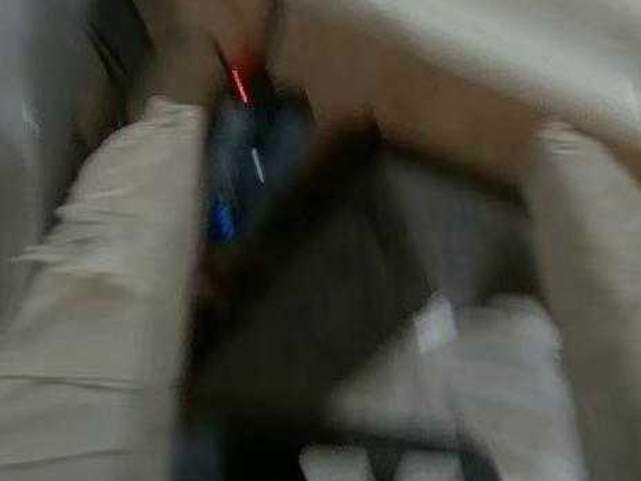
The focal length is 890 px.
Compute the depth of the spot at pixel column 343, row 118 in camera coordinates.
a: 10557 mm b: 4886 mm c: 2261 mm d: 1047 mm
d

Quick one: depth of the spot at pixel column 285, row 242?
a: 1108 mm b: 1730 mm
a

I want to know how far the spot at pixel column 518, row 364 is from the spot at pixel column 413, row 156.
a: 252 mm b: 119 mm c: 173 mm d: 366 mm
d

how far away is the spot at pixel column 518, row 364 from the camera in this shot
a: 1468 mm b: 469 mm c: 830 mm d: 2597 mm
c

